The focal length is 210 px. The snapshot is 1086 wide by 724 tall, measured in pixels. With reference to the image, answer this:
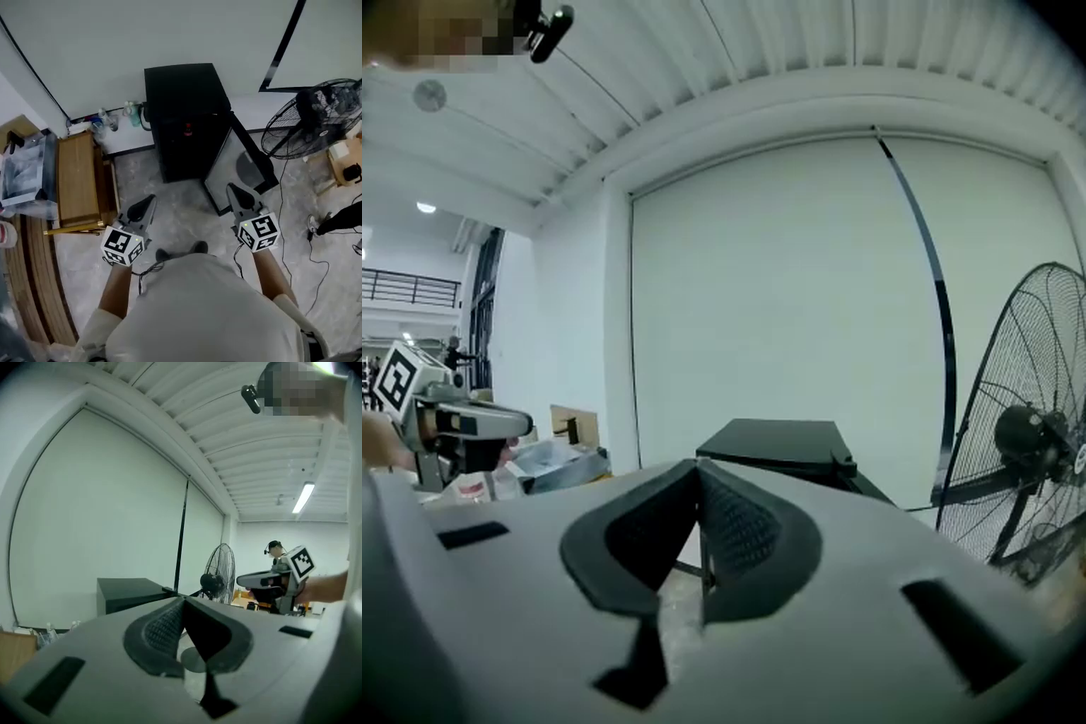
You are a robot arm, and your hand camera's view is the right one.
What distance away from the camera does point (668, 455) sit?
124.8 cm

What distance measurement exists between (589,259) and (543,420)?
53.93 inches

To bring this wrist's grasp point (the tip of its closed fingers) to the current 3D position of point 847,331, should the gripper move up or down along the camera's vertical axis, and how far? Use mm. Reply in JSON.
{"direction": "up", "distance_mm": 192}

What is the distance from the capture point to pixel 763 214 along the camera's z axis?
1.059m

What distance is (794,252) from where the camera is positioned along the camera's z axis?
1.020 meters

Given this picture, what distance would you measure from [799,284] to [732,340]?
17.50 inches

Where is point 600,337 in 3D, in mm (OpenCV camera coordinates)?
(-743, -150, 1146)

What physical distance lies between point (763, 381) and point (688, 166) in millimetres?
1538

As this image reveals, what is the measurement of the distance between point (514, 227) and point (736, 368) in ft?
8.148

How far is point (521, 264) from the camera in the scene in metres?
1.584

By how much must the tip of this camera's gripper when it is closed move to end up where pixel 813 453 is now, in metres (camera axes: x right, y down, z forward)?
(0.242, 0.167, 0.378)

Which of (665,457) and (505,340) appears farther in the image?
(505,340)

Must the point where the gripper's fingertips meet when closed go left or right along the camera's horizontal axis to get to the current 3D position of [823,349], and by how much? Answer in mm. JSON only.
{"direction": "right", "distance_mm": 499}

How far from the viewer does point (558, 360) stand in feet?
4.257

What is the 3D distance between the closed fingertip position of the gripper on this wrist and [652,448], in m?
1.361

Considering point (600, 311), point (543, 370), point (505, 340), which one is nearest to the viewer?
point (600, 311)

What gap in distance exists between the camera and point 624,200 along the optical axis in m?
1.282

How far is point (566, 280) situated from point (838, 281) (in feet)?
5.811

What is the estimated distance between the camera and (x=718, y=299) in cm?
114.2

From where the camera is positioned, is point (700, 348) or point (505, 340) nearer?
point (700, 348)

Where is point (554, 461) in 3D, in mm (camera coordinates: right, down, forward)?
(-1125, 688, 1087)

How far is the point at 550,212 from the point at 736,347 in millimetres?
2157

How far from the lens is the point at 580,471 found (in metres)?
0.899

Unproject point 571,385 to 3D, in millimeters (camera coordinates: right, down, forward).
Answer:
(-1039, 167, 1239)

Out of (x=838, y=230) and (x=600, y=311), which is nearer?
(x=838, y=230)

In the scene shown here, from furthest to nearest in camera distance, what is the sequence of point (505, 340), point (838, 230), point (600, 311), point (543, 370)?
point (505, 340) > point (543, 370) > point (600, 311) > point (838, 230)

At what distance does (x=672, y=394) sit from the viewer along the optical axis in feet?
4.052
